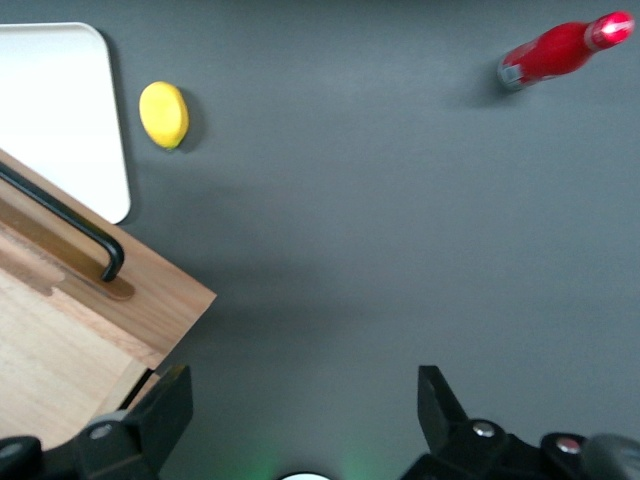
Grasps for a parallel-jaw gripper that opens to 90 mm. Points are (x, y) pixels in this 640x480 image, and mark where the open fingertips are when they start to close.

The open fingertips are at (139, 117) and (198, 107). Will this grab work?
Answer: Yes

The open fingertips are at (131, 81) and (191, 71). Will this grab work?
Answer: No

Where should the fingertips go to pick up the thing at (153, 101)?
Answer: [[140, 123], [200, 113]]

